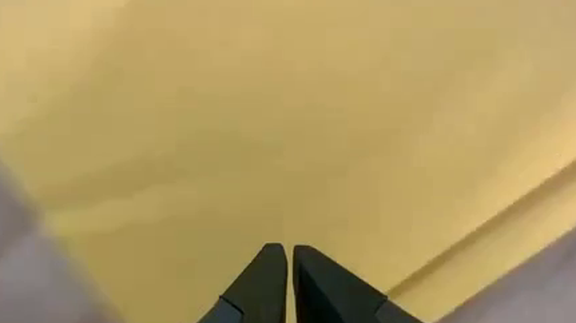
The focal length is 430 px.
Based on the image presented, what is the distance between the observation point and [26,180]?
13.5 cm

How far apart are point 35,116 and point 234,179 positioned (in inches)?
2.73

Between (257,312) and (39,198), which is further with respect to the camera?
(39,198)

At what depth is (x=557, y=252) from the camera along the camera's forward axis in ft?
0.614

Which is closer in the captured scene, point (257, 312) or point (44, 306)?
point (257, 312)

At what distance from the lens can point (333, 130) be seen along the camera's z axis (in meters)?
0.161

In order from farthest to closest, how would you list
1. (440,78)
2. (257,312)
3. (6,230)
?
(440,78) > (6,230) > (257,312)

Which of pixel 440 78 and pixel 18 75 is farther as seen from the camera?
pixel 440 78

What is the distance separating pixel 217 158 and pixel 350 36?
0.065 meters

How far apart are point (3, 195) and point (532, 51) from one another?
0.202 m

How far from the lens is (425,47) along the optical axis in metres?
0.169

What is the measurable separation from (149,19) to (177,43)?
1.2 cm

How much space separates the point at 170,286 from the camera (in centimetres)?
14.7

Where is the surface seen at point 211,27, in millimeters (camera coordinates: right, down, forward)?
(-26, -46, 149)

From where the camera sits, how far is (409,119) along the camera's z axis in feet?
0.553

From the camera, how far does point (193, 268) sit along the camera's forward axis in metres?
0.149

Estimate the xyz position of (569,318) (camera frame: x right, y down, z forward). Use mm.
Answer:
(120, 67, 192)

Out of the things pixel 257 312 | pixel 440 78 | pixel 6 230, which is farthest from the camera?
pixel 440 78

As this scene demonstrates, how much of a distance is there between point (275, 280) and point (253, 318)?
16mm

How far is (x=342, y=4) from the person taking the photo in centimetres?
16.1

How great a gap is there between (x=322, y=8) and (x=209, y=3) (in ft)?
0.132

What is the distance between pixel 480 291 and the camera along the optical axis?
179mm

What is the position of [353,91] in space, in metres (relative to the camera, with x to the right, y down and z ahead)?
(0.023, -0.025, 0.163)
